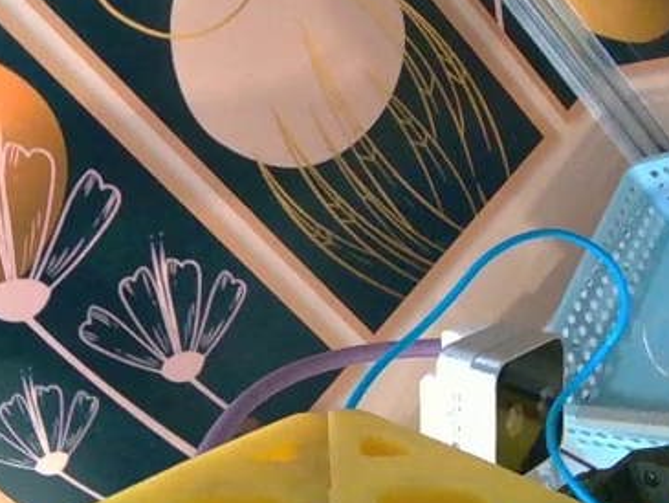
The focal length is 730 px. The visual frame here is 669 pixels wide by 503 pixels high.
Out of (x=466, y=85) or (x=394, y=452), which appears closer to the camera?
(x=394, y=452)

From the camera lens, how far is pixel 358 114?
0.77 metres

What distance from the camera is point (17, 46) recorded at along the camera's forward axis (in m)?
0.64

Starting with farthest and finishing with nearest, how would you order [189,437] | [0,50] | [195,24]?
[189,437], [195,24], [0,50]

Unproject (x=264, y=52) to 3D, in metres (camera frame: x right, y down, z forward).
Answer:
(-0.071, -0.203, 0.723)

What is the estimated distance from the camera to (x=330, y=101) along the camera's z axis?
0.76m

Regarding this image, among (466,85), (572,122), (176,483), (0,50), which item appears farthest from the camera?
(572,122)

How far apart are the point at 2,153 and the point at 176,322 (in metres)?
0.23

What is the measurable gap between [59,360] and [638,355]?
530 mm

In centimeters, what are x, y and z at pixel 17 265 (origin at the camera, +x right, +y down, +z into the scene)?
(-29.3, 1.3, 66.1)

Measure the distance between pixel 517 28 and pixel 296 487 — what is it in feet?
2.71

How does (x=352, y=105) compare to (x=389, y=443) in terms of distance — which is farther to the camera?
(x=352, y=105)

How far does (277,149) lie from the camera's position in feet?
2.43

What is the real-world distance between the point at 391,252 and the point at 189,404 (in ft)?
0.87

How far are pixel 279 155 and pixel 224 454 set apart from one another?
67.3 centimetres

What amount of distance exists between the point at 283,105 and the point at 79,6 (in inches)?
8.61

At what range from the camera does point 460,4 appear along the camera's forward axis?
0.79 meters

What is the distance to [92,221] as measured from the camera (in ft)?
2.23

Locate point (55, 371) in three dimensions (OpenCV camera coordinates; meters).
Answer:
(-0.263, 0.113, 0.685)

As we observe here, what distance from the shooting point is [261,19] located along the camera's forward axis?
71.7 cm

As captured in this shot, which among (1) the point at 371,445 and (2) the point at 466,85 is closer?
(1) the point at 371,445

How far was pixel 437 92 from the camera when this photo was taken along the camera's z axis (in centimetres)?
79.7

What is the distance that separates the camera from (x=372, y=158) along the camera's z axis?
0.78 metres
